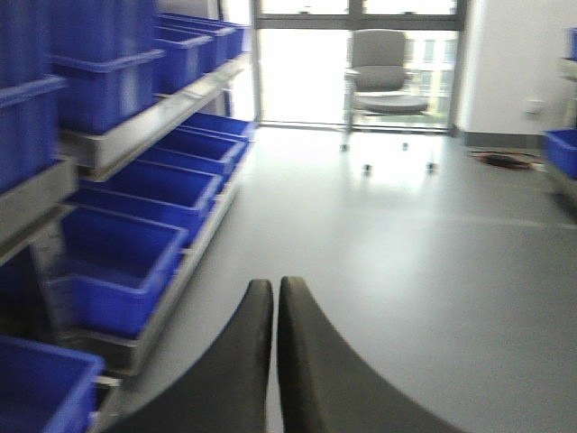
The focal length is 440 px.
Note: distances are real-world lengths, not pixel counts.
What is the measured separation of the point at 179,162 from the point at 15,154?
4.485 ft

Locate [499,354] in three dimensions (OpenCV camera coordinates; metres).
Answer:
(0.708, 0.507, 1.432)

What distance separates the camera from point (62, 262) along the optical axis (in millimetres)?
1052

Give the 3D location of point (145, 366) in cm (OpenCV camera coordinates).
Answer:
(-40.9, 53.0, 139.4)

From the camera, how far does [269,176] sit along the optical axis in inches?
117.05

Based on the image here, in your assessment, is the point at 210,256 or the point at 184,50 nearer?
the point at 184,50

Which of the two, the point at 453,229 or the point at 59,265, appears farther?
the point at 453,229

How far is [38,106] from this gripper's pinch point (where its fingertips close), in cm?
70.5

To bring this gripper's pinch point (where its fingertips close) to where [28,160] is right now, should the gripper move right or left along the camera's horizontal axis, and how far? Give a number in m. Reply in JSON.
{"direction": "left", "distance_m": 0.399}

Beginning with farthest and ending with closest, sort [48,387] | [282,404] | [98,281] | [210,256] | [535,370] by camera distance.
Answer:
[210,256]
[535,370]
[98,281]
[48,387]
[282,404]

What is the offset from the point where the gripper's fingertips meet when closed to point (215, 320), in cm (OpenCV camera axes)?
(-22.4, 41.6, 148.0)

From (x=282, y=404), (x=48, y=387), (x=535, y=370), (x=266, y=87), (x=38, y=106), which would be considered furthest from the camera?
(x=266, y=87)

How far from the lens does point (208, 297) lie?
1730 millimetres

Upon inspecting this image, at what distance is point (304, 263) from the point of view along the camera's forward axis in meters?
1.957

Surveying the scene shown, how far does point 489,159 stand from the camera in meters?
3.203

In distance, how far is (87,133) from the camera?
0.956 metres

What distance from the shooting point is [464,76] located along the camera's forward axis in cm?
357.5

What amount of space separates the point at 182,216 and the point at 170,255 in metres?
0.278

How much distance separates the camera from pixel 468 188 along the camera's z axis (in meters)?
2.713

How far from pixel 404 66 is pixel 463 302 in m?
2.168

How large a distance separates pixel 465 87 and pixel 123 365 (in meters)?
3.326

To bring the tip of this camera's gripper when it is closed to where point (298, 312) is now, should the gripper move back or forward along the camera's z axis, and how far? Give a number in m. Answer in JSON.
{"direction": "back", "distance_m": 0.025}

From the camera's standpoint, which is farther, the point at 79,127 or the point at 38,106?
the point at 79,127

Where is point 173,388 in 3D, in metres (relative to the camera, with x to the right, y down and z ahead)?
(-0.016, 0.029, 0.067)

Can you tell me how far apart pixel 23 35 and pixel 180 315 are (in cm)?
119.4

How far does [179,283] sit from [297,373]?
4.794 ft

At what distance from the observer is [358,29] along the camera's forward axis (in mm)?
3762
